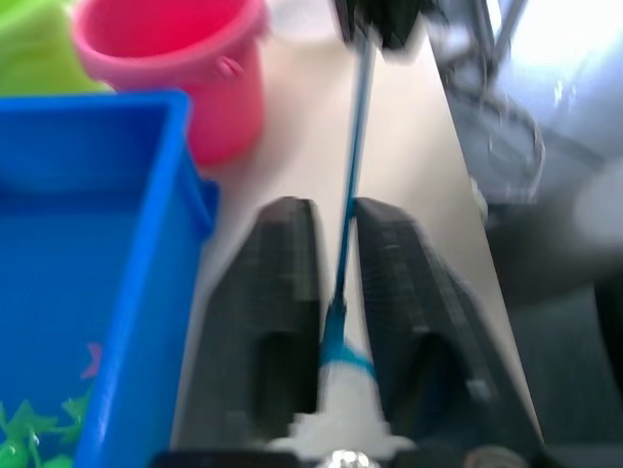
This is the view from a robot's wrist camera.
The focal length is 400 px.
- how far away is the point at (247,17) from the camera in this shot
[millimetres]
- 239mm
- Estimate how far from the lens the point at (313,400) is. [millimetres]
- 69mm
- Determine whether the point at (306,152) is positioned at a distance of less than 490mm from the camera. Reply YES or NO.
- YES
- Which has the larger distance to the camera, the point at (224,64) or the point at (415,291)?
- The point at (224,64)
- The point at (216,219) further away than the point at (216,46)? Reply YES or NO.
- YES
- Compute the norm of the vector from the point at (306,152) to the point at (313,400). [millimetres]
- 252mm
